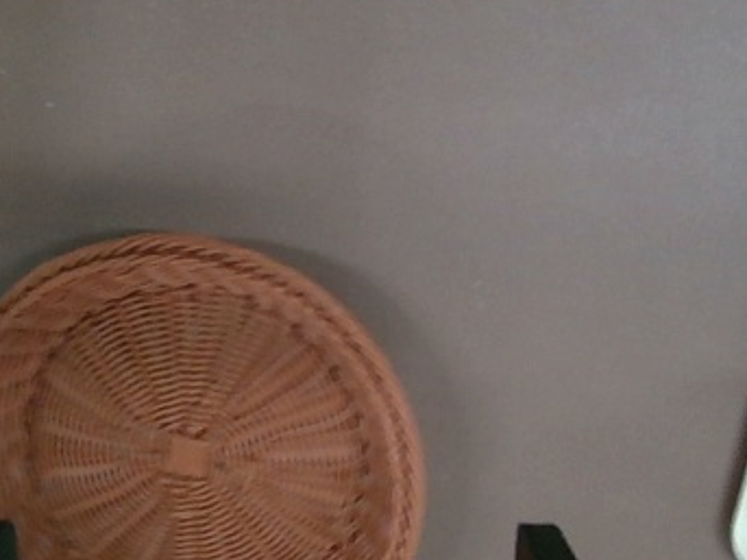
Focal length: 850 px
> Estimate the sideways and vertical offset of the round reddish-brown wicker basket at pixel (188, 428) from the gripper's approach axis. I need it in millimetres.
You'd move 80 millimetres left and 114 millimetres down.
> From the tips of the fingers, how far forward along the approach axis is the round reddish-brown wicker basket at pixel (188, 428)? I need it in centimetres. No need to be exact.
About 36 centimetres, forward only.
